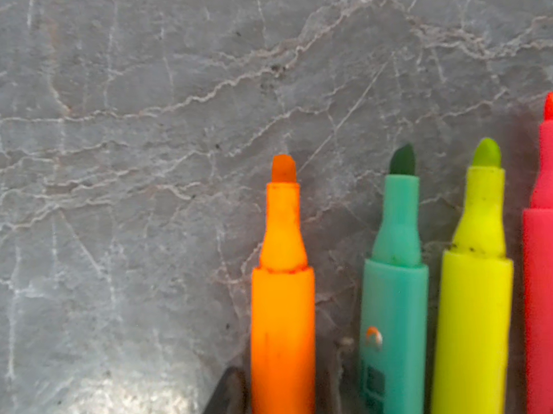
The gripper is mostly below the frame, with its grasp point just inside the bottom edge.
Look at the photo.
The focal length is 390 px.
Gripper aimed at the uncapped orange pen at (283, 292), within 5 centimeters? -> yes
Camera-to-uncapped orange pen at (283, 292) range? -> 8.6 centimeters
